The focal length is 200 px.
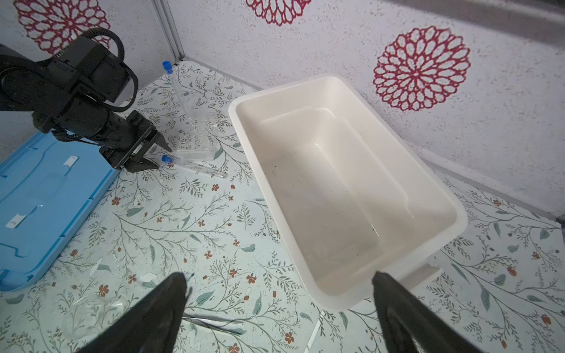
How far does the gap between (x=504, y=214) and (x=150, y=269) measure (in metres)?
0.75

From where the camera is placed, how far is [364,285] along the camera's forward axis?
0.685ft

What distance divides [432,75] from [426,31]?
3.35 inches

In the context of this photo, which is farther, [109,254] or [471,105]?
[471,105]

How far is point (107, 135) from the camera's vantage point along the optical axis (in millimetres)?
328

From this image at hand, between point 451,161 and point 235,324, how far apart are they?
2.016 feet

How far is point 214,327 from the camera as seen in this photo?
12.67 inches

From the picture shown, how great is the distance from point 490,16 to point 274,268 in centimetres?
53.8

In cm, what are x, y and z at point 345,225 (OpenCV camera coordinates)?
(13.7, 10.6, 41.5)

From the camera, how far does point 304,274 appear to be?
0.694ft

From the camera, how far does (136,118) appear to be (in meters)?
0.39

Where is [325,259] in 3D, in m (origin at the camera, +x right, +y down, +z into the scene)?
(0.087, 0.159, 0.379)

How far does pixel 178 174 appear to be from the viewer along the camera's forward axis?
462 millimetres

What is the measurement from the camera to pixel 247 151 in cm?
29.0

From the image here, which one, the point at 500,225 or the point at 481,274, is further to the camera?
the point at 500,225

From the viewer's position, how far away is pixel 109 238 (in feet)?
1.26

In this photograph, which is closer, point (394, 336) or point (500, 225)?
point (394, 336)
